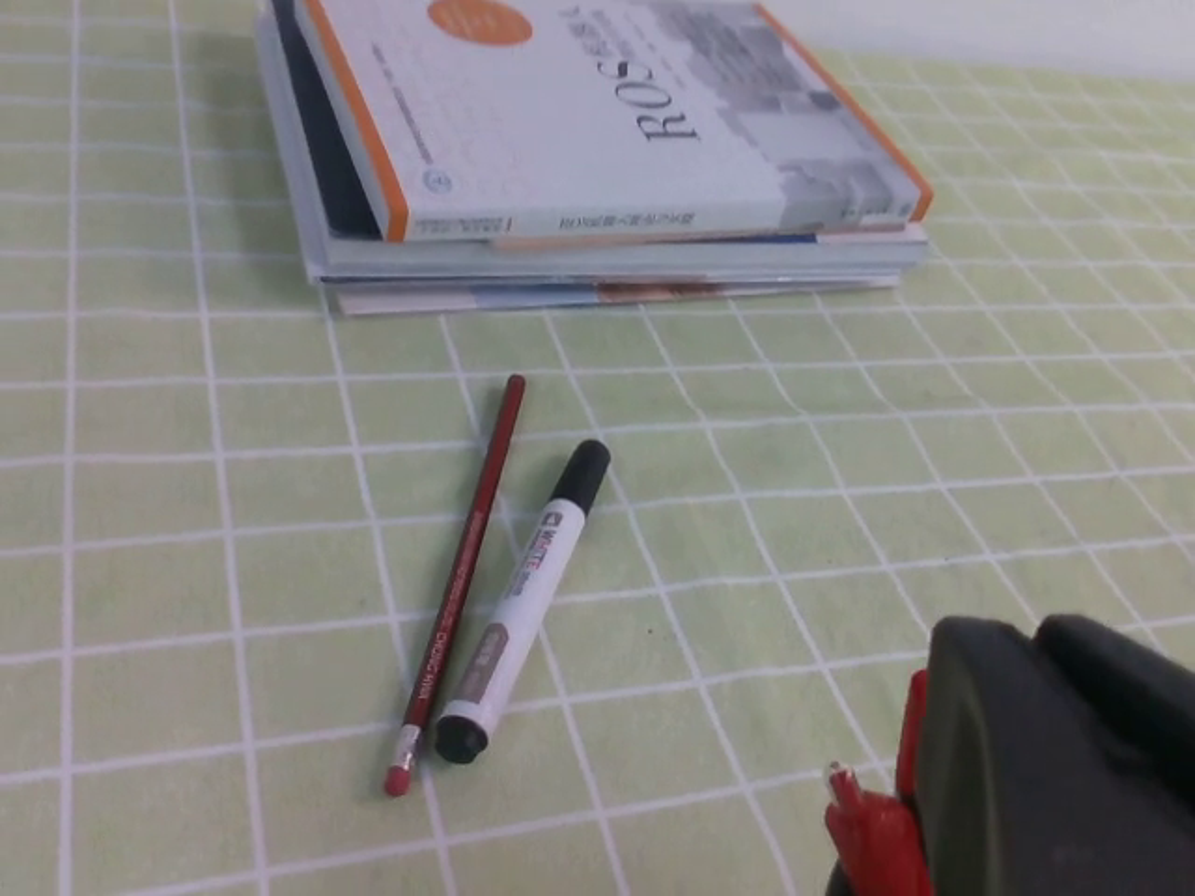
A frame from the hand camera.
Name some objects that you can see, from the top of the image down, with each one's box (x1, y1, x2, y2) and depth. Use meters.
- book: [293, 0, 934, 248], 0.482 m
- book: [258, 0, 928, 287], 0.450 m
- book: [329, 278, 896, 317], 0.476 m
- white marker pen: [435, 441, 611, 763], 0.329 m

